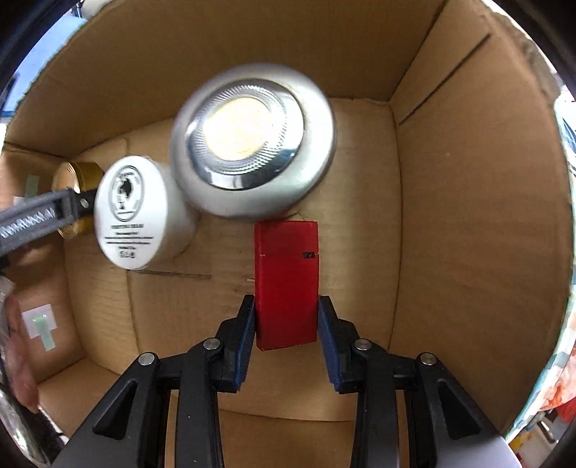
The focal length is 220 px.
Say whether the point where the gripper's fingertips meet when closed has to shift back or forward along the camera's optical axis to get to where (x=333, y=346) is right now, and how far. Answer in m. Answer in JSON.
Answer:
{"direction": "back", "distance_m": 0.055}

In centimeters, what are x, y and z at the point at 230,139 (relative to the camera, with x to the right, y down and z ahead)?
(-1.9, -3.6, 6.8)

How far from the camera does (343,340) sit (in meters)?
0.077

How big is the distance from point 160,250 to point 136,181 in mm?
40

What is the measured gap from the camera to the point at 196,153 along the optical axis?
2.80 inches

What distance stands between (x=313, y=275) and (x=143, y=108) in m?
0.151

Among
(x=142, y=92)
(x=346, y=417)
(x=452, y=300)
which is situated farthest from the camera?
(x=346, y=417)

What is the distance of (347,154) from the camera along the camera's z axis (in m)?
0.116

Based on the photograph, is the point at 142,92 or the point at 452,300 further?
the point at 142,92

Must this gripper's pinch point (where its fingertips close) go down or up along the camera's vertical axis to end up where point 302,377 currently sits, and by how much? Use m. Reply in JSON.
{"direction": "down", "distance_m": 0.055}

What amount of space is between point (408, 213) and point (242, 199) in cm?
8.8

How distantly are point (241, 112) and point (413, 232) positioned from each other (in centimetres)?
9.7

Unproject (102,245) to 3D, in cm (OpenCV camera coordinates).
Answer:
(-11.6, 0.1, 10.5)

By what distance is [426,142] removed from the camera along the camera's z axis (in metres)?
0.079

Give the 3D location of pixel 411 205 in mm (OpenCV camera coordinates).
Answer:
(66, -20, 102)

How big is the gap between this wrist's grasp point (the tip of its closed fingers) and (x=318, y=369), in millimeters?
52

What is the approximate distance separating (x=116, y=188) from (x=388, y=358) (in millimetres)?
156

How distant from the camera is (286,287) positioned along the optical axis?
0.371ft

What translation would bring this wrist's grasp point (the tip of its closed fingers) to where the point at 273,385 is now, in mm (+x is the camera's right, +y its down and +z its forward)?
(-10, 65, 7)

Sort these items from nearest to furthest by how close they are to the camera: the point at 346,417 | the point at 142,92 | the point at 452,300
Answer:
the point at 452,300, the point at 142,92, the point at 346,417

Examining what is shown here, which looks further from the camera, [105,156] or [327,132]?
[105,156]

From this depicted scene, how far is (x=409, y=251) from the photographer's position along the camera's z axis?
0.348ft

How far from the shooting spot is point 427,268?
0.087m

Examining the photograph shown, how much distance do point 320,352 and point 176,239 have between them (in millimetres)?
112

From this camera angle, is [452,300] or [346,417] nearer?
[452,300]

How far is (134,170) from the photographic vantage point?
9.6 cm

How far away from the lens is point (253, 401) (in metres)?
0.140
